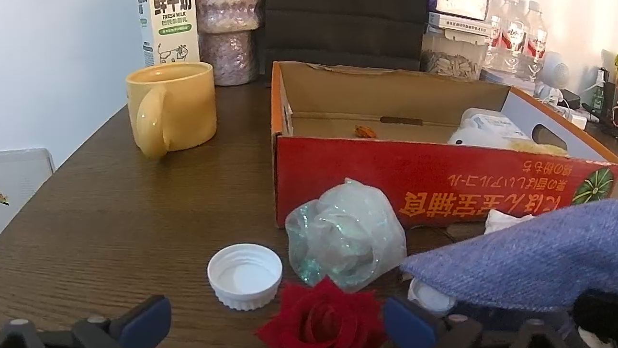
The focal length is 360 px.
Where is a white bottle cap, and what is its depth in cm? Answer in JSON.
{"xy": [244, 274], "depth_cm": 19.9}
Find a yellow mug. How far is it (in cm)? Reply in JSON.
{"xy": [170, 113], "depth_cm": 33.1}
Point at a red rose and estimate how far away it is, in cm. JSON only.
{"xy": [322, 342], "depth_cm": 14.5}
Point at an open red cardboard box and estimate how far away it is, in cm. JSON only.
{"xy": [424, 183], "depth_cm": 22.5}
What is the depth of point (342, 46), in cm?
52.3
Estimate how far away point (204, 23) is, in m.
0.493
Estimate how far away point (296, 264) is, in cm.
20.9
